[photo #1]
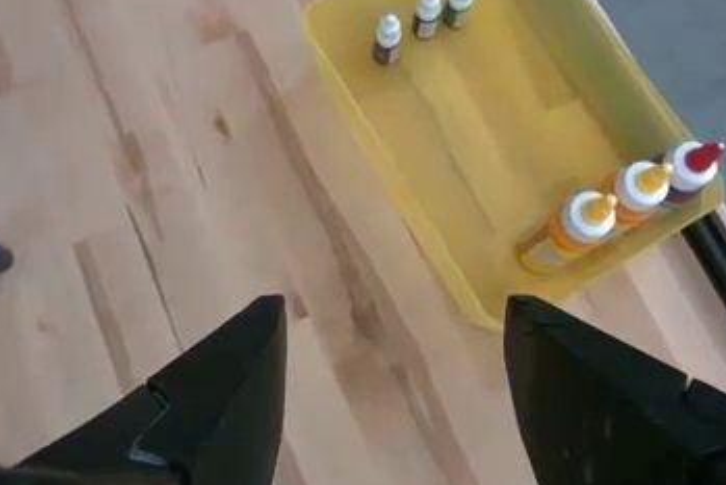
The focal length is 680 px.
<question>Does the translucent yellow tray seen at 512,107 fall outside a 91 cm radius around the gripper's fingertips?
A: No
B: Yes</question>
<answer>A</answer>
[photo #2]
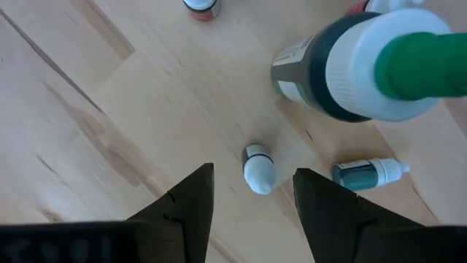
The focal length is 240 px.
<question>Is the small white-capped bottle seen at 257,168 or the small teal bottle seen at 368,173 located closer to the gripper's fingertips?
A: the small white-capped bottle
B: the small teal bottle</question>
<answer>A</answer>
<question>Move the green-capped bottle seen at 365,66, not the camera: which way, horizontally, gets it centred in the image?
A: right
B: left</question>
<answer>B</answer>
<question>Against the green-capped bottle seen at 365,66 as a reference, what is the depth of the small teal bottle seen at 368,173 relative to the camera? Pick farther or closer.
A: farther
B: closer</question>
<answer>A</answer>
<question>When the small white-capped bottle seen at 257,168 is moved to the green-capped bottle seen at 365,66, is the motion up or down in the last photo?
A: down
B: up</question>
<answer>B</answer>
